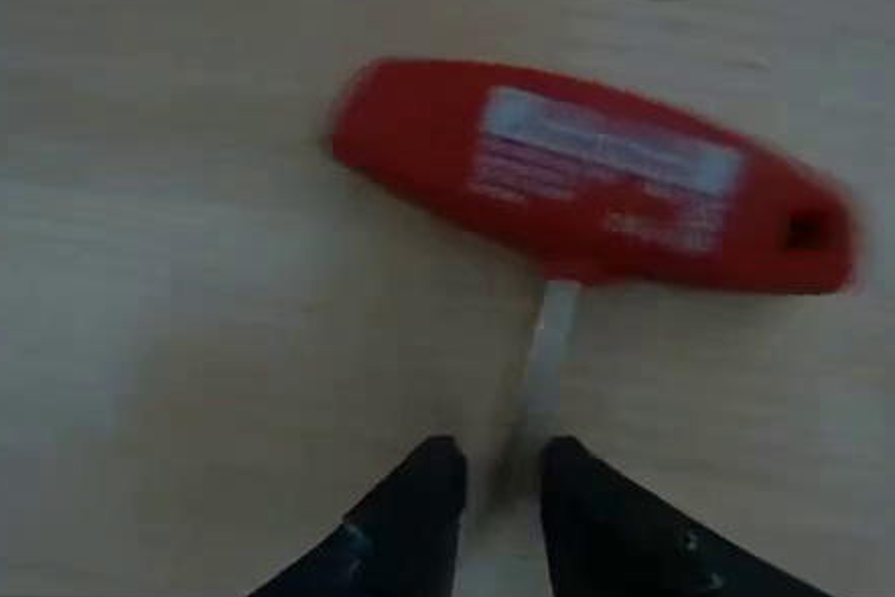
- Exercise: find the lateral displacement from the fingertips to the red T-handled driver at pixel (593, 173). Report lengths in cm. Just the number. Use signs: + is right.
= 1.1
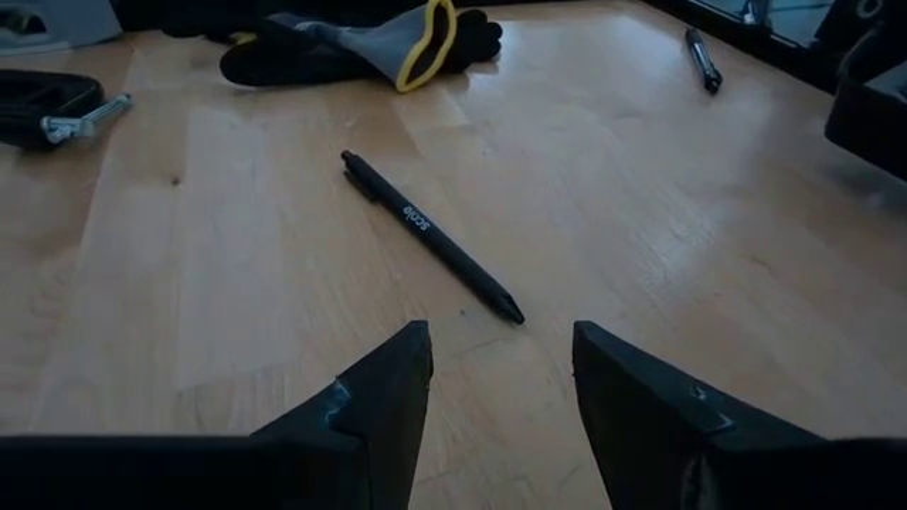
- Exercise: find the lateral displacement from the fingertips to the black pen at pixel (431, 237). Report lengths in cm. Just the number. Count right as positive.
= -2.3
